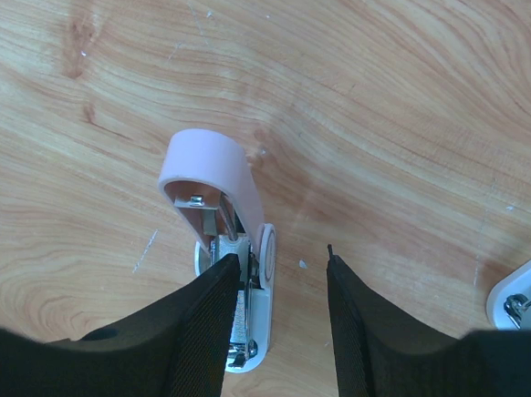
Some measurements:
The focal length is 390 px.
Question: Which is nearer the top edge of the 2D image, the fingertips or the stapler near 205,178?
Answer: the stapler near 205,178

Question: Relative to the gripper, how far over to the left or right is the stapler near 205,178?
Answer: 0.017 m left

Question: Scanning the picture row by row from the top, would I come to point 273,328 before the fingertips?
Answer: no

